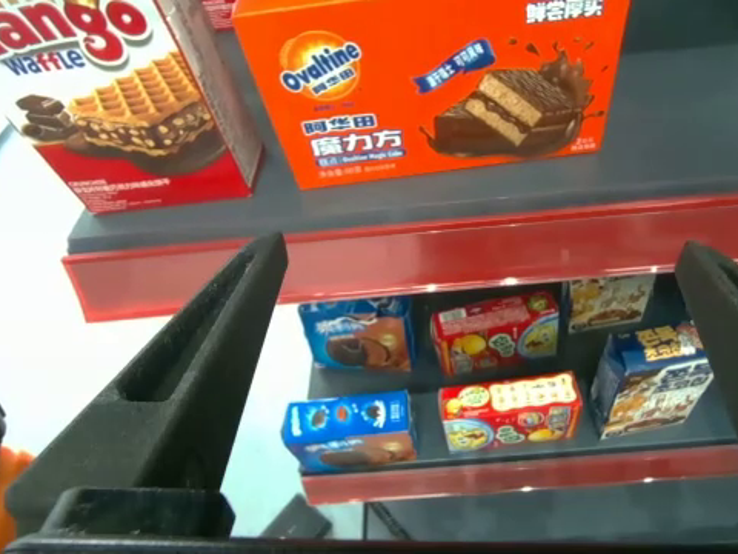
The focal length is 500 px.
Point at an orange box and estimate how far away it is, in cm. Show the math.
Pixel: (412, 86)
Endpoints: (262, 94), (611, 94)
Size in the image = 611 - 262 = 349 px
Real size ~ 14.7 cm
Distance = focal length * real size / size in the image = 500 * 14.7 / 349 = 21.1 cm
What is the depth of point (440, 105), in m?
0.21
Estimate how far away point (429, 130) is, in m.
0.22
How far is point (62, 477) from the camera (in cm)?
6.5
